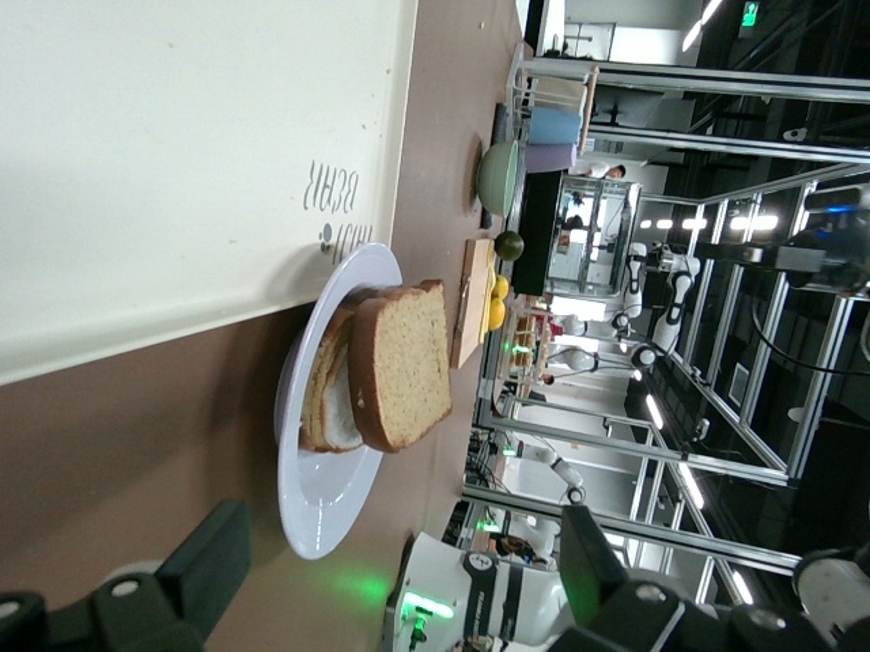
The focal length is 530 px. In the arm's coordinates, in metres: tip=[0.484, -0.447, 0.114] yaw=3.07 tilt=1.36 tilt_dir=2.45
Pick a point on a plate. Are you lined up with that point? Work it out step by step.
Plate: pixel (324, 488)
Spot straight below the gripper: (84, 454)
Error right in the image ~ 0.111 m
Error up in the image ~ -0.173 m
Image right, in the arm's axes = (cos(yaw), sin(yaw)) = (cos(3.07), sin(3.07)) = (-0.997, 0.072)
Image up, in the arm's axes = (-sin(yaw), cos(yaw)) = (-0.072, -0.997)
Move = error right * image right + error up * image up = 0.111 * (-0.997, 0.072) + (-0.173) * (-0.072, -0.997) = (-0.098, 0.180) m
New position = tip + move = (0.484, -0.447) + (-0.098, 0.180) = (0.386, -0.267) m
Length of the move = sqrt((-0.098)**2 + 0.180**2) = 0.205 m
Lined up (within 0.02 m)? 0.205 >= 0.02, so no
